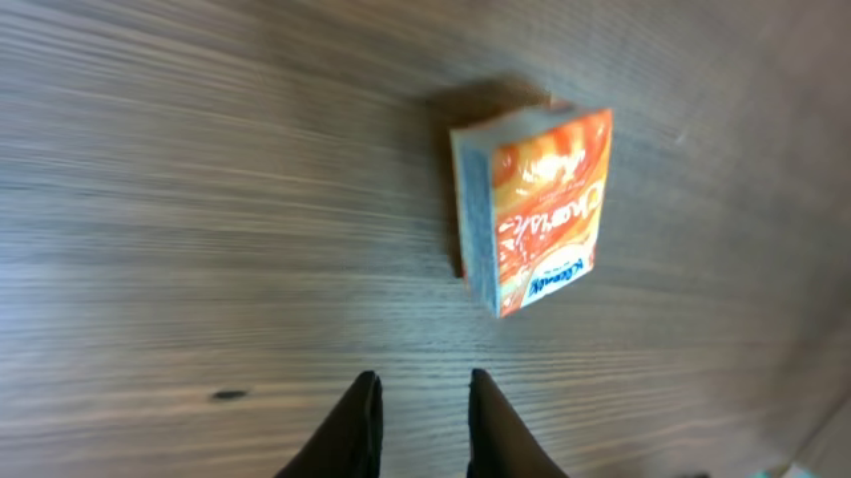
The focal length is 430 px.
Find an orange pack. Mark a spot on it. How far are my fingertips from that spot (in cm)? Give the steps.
Where the fingertips would meet: at (422, 392), depth ≈ 9.5 cm
Orange pack: at (533, 154), depth ≈ 12.7 cm
Ahead = object depth - fingertip depth = 12.7 - 9.5 = 3.2 cm
Right of the fingertips ≈ 3.2 cm
Down from the fingertips ≈ -5.9 cm
Total distance = sqrt(ahead^2 + right^2 + down^2) = sqrt(3.2^2 + 3.2^2 + (-5.9)^2) = 7.4 cm
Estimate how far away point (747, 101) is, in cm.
21.5
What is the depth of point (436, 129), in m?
0.146
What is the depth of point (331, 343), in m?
0.170
